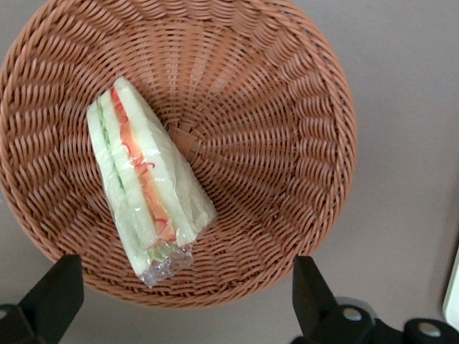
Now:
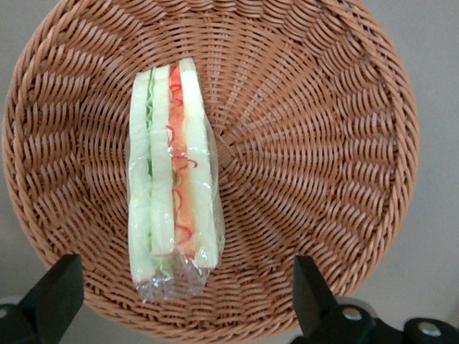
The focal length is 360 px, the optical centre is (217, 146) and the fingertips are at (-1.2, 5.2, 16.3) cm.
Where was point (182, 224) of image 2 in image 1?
[157, 217]
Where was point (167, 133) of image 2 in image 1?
[123, 149]
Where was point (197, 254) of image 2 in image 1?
[177, 236]
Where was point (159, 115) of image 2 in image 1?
[113, 135]
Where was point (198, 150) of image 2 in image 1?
[151, 152]
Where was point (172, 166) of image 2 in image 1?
[136, 174]
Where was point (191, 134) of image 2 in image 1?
[141, 142]
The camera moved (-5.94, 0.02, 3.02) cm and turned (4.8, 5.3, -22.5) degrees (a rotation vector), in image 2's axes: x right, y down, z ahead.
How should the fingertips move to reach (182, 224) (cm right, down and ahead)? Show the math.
Match in image 1: (157, 217)
Lens distortion: small
Without the rotation = (157, 217) rotated by (-4.8, -5.3, 22.5) degrees = (92, 214)
Disparity in x = 92 - 182 = -90 px
Pixels from centre = 92 - 217 = -125 px
Depth = (focal length · move right - pixels from centre · move ahead) / disparity = (360 · (-5.94) - (-125) · 3.02) / (-90) = (-2138.4 - (-377.5)) / (-90) = -1760.9 / (-90) = 19.6 cm
Right of the camera = (x - centre x) · depth / focal length = (182 - 217) · 19.6 / 360 = -1.9 cm
Down from the camera = (y - centre y) · depth / focal length = (224 - 146) · 19.6 / 360 = 4.2 cm
Offset = (right, down, depth) - fingertips = (-1.9, 4.2, 19.6) - (-1.2, 5.2, 16.3) = (-0.7, -1.0, 3.3) cm
Between the fingers? no
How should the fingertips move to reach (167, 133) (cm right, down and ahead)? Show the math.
Match in image 1: (123, 149)
Lens distortion: small
Without the rotation = (123, 149) rotated by (-4.8, -5.3, 22.5) degrees = (88, 135)
Disparity in x = 88 - 167 = -79 px
Pixels from centre = 88 - 217 = -129 px
Depth = (focal length · move right - pixels from centre · move ahead) / disparity = (360 · (-5.94) - (-129) · 3.02) / (-79) = (-2138.4 - (-389.58)) / (-79) = -1748.82 / (-79) = 22.1 cm
Right of the camera = (x - centre x) · depth / focal length = (167 - 217) · 22.1 / 360 = -3.1 cm
Down from the camera = (y - centre y) · depth / focal length = (133 - 146) · 22.1 / 360 = -0.8 cm
Offset = (right, down, depth) - fingertips = (-3.1, -0.8, 22.1) - (-1.2, 5.2, 16.3) = (-1.9, -6.0, 5.8) cm
Between the fingers? no
